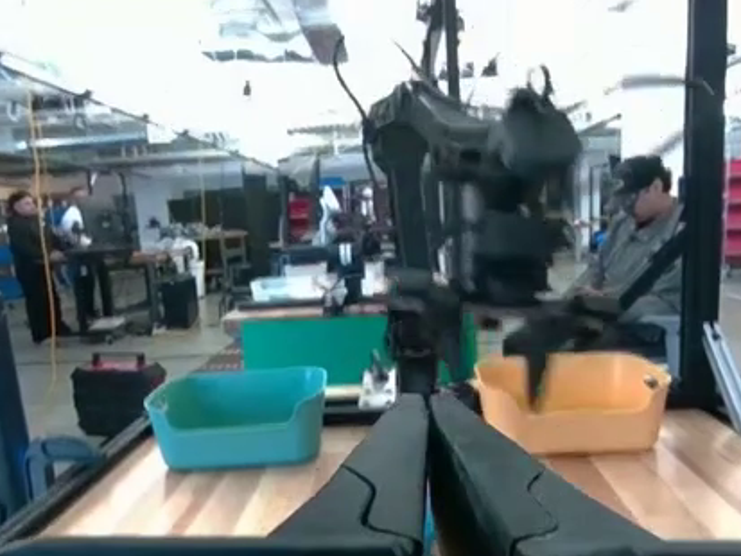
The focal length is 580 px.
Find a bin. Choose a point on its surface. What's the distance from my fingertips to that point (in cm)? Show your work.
Where the fingertips would meet: at (430, 424), depth ≈ 11.0 cm
Bin: at (598, 415), depth ≈ 61.5 cm
Ahead = object depth - fingertip depth = 61.5 - 11.0 = 50.5 cm
Right of the fingertips ≈ 22.5 cm
Down from the fingertips ≈ 7.9 cm
Distance = sqrt(ahead^2 + right^2 + down^2) = sqrt(50.5^2 + 22.5^2 + 7.9^2) = 55.8 cm
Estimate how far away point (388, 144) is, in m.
0.736
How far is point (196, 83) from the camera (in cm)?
457.9
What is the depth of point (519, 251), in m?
0.438
